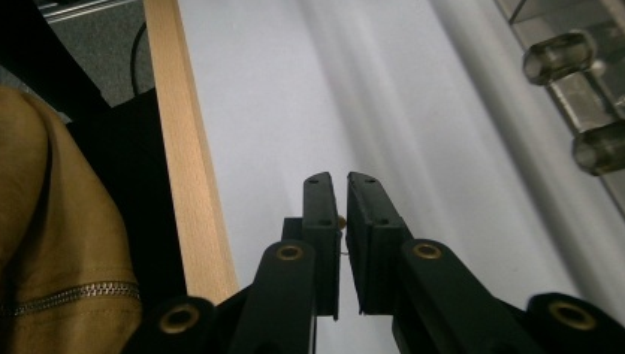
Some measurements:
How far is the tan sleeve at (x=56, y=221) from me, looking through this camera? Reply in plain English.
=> Relative to the camera, the tan sleeve at (x=56, y=221) sits at a depth of 196 mm.
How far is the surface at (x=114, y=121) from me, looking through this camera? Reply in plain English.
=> Relative to the camera, the surface at (x=114, y=121) sits at a depth of 290 mm.
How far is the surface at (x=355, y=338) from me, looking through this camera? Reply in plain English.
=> Relative to the camera, the surface at (x=355, y=338) sits at a depth of 136 mm.
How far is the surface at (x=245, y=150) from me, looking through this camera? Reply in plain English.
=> Relative to the camera, the surface at (x=245, y=150) sits at a depth of 169 mm.
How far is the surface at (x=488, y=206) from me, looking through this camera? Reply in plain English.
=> Relative to the camera, the surface at (x=488, y=206) sits at a depth of 152 mm.
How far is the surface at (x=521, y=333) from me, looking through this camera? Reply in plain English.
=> Relative to the camera, the surface at (x=521, y=333) sits at a depth of 49 mm.
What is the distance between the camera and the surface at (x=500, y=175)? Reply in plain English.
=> The camera is separated from the surface at (x=500, y=175) by 156 mm.
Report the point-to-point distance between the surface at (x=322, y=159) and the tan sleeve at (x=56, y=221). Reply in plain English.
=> Taking depth into account, the surface at (x=322, y=159) and the tan sleeve at (x=56, y=221) are 169 mm apart.
